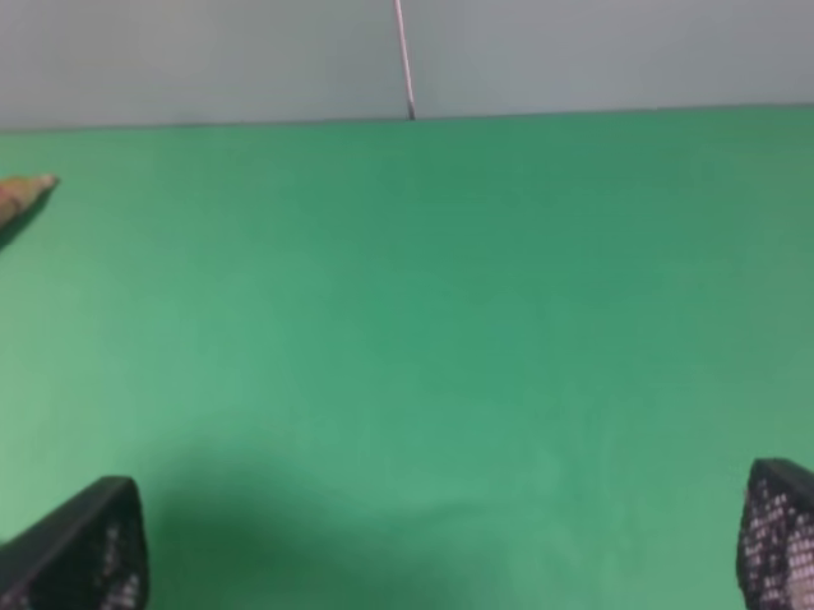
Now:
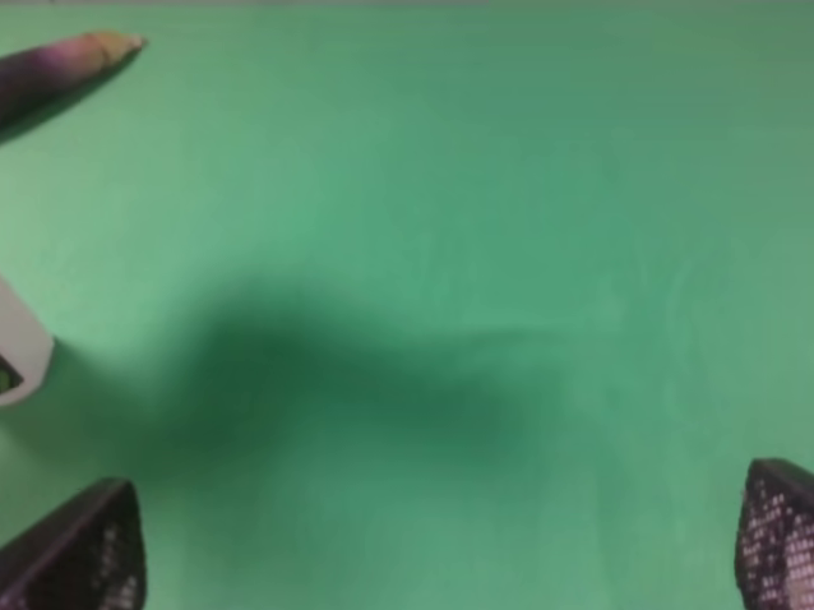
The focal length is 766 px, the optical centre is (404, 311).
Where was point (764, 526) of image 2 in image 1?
on the gripper
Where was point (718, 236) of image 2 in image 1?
[641, 384]
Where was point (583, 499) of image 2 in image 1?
out of view
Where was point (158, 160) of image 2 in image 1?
[84, 323]
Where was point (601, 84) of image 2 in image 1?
[518, 213]
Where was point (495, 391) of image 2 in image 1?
[446, 577]
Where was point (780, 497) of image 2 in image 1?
on the gripper
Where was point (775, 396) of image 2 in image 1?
[705, 562]
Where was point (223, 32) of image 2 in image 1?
[137, 163]
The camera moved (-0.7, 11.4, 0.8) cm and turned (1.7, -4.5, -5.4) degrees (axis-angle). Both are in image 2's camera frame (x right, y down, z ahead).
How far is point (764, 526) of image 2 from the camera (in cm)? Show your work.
Match in image 1: it moves with the camera, so can't triangulate
Depth: about 10.6 cm
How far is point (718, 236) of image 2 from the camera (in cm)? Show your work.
Match in image 1: (641, 384)
Lens distortion: small
Corrected for the turn = (641, 384) rotated by (-1.7, 4.5, 5.4) degrees = (700, 435)
Shift in y = 435 - 236 = 199 px
Pixels from centre = 435 - 311 = 124 px
Depth = (focal length * move down - pixels from centre * move ahead) / shift = (766 * 11.4 - 124 * 0.8) / 199 = (8732.4 - 99.2) / 199 = 8633.2 / 199 = 43.4 cm
